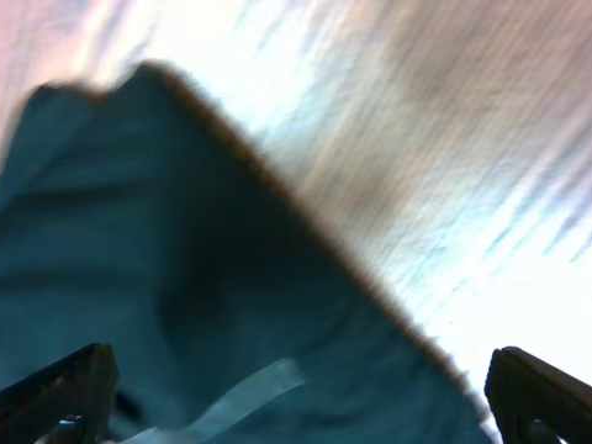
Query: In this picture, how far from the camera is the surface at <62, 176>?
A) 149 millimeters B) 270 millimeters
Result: A
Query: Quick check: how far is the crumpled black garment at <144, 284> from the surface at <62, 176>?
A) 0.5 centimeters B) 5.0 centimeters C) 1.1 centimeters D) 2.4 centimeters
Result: B
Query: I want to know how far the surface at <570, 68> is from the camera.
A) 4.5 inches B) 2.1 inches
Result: A
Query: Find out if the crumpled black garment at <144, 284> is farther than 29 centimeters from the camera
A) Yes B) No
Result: B
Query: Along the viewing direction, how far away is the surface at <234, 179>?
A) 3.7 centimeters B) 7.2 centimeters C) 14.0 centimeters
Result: C
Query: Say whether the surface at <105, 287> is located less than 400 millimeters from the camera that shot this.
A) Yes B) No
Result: A
